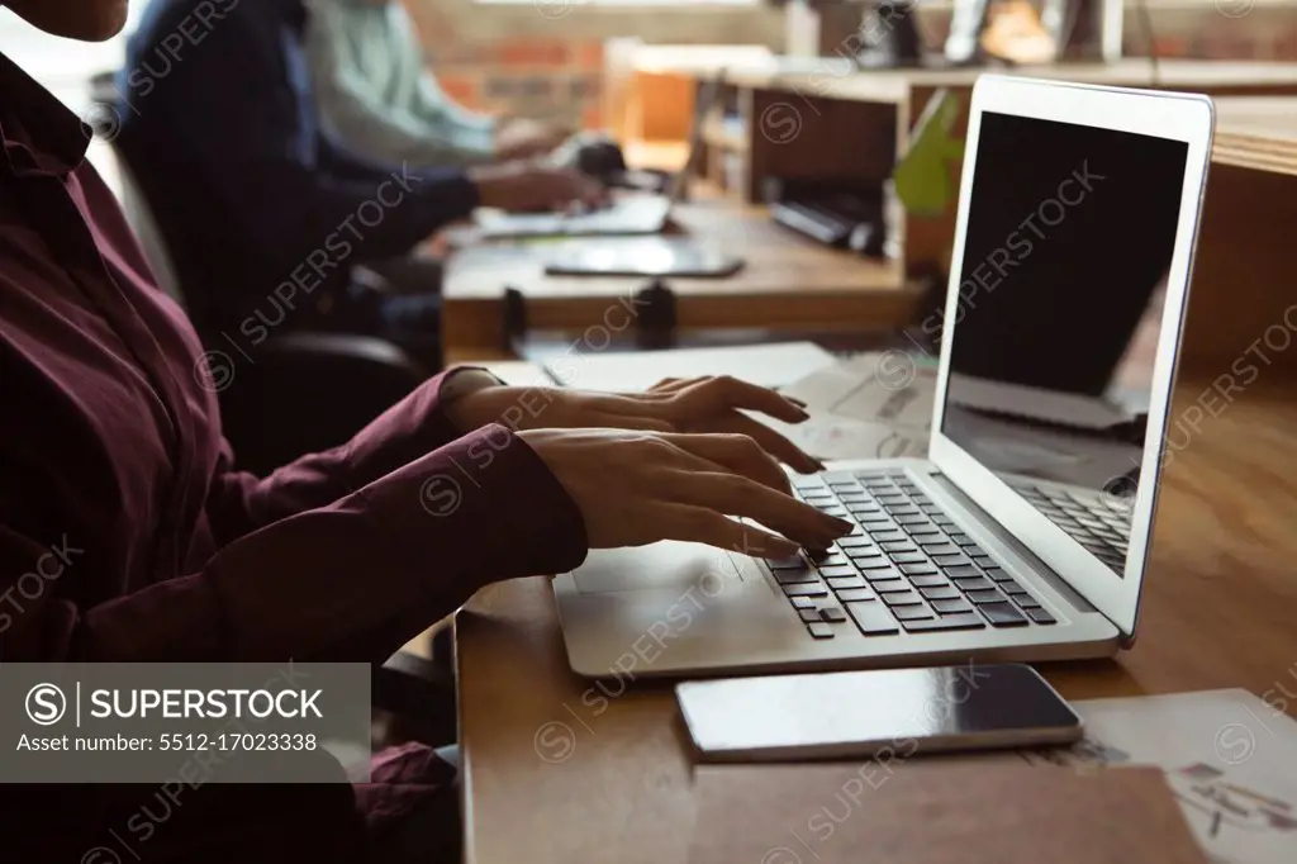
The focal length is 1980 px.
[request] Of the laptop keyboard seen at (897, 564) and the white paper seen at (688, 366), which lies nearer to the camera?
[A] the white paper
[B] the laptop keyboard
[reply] [B] the laptop keyboard
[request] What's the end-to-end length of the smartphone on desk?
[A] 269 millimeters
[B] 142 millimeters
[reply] [B] 142 millimeters
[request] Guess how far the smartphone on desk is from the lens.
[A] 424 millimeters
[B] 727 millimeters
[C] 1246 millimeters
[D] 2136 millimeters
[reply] [B] 727 millimeters
